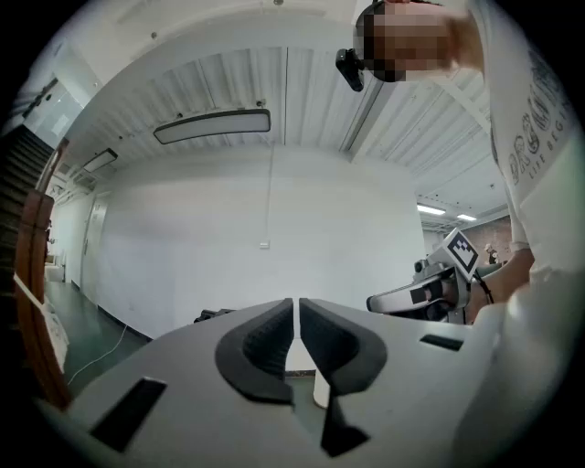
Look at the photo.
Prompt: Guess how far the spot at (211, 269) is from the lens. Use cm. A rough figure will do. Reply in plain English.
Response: Around 120cm.

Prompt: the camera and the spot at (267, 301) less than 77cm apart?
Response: No

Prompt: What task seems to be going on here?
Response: Demonstrating with hand-held grippers

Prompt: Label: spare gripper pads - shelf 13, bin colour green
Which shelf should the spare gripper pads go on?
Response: The spare gripper pads should go on shelf 13.

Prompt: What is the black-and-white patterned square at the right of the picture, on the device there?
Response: A tracking marker

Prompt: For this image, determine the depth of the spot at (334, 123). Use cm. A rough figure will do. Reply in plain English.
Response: Close to 126cm.

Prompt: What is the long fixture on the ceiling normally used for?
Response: It is normally used to light up the room.

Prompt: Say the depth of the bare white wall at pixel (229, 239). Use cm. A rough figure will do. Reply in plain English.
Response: The camera is 128cm from the bare white wall at pixel (229, 239).

